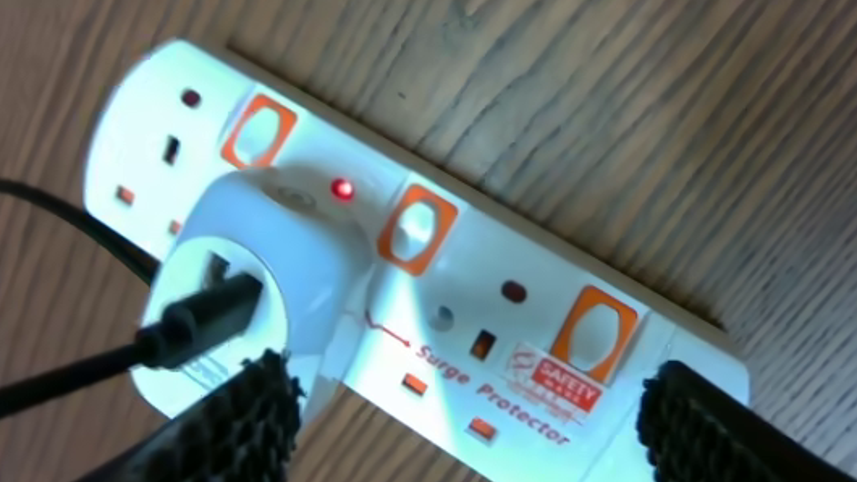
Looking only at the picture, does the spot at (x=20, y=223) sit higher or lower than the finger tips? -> higher
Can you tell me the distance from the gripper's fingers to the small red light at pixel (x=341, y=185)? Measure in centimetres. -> 7.3 cm
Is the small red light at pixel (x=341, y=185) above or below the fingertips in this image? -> above
